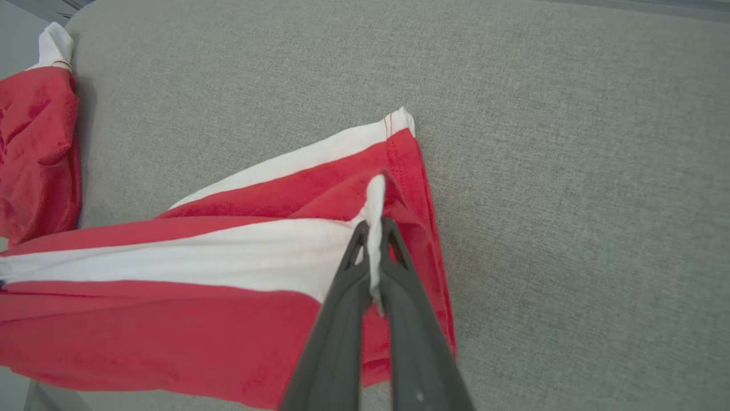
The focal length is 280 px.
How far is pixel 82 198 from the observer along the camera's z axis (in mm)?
291

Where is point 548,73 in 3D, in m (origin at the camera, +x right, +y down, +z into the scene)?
(0.116, -0.083, 0.176)

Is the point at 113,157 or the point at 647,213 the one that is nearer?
the point at 647,213

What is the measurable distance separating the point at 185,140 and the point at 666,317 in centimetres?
35.7

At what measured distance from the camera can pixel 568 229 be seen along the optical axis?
0.156 metres

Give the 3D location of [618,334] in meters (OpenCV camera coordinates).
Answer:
(0.131, 0.068, 0.141)

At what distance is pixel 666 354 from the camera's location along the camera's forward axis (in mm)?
134

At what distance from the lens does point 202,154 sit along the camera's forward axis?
0.242 m

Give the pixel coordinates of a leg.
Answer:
(375,228)

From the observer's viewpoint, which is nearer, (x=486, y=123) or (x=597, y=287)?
(x=597, y=287)

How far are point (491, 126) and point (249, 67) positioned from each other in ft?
0.682

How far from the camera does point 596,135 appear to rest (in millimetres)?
161

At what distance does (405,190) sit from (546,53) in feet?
0.423

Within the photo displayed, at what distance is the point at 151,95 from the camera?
0.280m

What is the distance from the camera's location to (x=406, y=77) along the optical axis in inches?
7.93

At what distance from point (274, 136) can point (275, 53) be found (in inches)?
3.17

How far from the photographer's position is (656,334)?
137 mm

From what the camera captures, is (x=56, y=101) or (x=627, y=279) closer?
(x=627, y=279)
